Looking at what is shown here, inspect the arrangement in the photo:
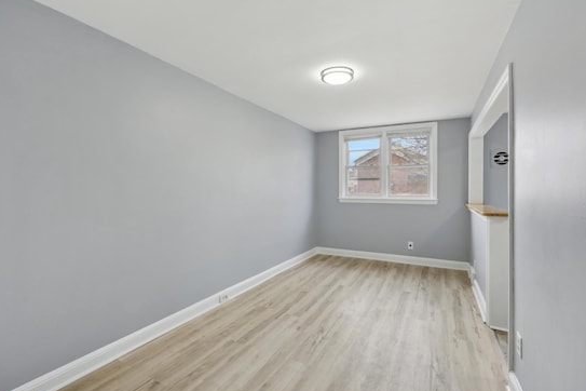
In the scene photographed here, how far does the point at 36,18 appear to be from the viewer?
1.75m

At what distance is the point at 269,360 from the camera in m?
2.12

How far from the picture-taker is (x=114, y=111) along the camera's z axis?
215 centimetres

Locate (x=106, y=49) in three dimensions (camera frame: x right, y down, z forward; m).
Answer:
(-1.41, -1.12, 2.08)

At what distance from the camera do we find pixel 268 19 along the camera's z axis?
5.90 ft

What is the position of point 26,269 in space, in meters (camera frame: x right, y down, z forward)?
(-1.62, 0.45, 1.75)

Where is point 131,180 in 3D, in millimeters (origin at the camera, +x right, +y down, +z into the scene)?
(-1319, -126, 2268)

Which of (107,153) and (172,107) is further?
(172,107)

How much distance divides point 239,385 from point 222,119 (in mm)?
2571

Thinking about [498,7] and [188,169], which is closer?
[498,7]

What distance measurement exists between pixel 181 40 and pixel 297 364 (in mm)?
2658

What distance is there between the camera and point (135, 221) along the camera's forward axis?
232cm

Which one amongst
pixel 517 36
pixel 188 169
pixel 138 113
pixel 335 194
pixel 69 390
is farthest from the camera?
pixel 335 194

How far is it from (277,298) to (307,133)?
3091 mm

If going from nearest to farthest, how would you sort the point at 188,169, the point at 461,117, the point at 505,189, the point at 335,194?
the point at 188,169, the point at 505,189, the point at 461,117, the point at 335,194

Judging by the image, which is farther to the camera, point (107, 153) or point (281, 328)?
point (281, 328)

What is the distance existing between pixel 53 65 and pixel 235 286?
2.64 m

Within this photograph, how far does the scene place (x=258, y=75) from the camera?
2.70 metres

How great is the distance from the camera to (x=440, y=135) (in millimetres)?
4305

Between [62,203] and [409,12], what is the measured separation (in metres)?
2.63

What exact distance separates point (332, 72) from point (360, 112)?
162 cm

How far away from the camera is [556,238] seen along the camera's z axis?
3.49 feet

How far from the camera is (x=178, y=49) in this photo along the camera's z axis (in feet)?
7.39
